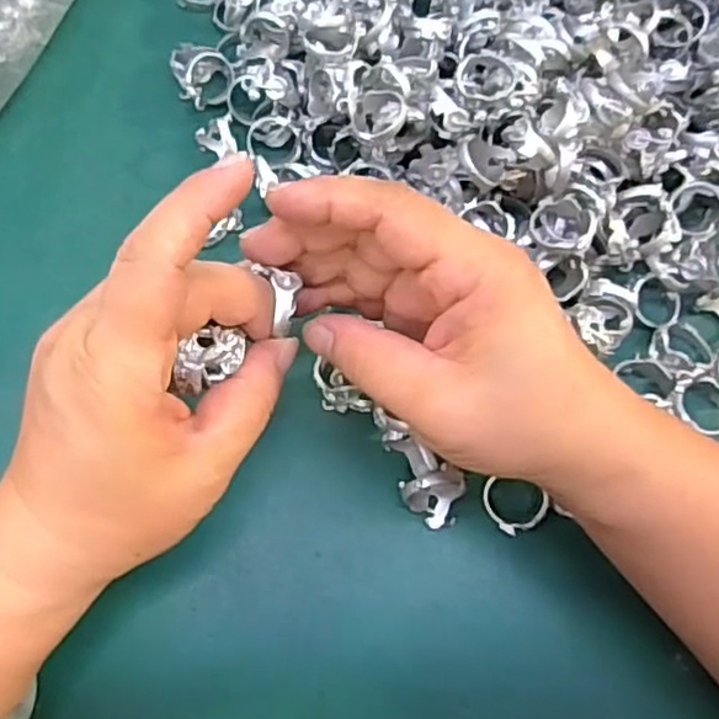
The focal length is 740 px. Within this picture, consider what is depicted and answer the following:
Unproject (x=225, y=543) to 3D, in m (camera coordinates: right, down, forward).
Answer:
(-0.056, 0.072, 0.297)

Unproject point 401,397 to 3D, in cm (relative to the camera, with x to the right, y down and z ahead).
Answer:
(1.1, 1.0, 23.5)

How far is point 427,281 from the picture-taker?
22.6 centimetres

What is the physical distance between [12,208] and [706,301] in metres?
0.32

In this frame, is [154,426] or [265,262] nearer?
[154,426]

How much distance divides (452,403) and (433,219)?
5.5cm

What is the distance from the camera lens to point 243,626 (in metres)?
0.29

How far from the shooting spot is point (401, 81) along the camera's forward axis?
312mm

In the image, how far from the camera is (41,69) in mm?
348

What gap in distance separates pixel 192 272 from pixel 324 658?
0.523ft

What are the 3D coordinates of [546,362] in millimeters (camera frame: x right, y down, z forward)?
(54, -1, 227)

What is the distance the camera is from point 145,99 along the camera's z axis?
1.161 ft

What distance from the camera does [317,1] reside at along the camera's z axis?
1.118 feet

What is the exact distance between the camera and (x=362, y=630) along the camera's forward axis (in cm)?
29.1

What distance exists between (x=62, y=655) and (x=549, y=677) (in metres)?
0.18

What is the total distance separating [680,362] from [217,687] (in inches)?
8.95

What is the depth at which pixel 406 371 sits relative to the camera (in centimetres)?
23.5

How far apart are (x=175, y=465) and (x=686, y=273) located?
241mm

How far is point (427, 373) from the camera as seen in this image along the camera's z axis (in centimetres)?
23.3
